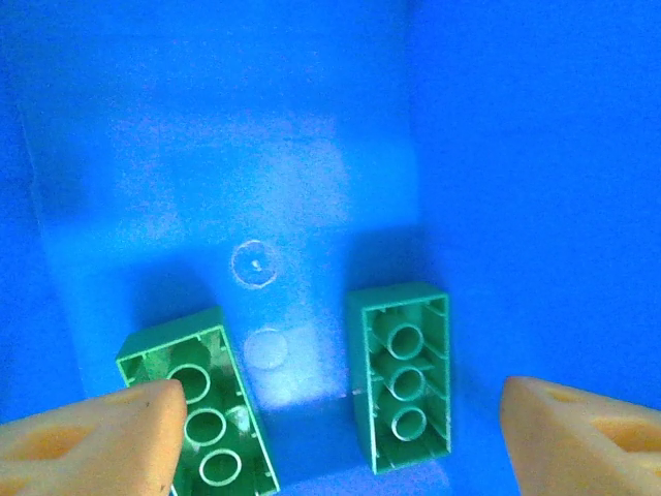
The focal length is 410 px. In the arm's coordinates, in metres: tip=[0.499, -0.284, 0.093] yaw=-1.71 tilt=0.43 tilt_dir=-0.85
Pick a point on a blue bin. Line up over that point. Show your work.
Blue bin: at (258, 135)
Spot straight below the gripper: (293, 321)
Error right in the image ≈ -0.011 m
Error up in the image ≈ 0.067 m
Image right, in the arm's axes = (cos(yaw), sin(yaw)) = (cos(-1.71), sin(-1.71)) = (-0.139, -0.990)
Image up, in the arm's axes = (-sin(yaw), cos(yaw)) = (0.990, -0.139)
Move = error right · image right + error up · image up = -0.011 · (-0.139, -0.990) + 0.067 · (0.990, -0.139) = (0.068, 0.002) m
Goal = tip + move = (0.499, -0.284) + (0.068, 0.002) = (0.567, -0.282) m
Length of the move = √(0.068² + 0.002²) = 0.068 m
Lined up to begin with (within 0.02 m)? 0.068 ≥ 0.02, so no
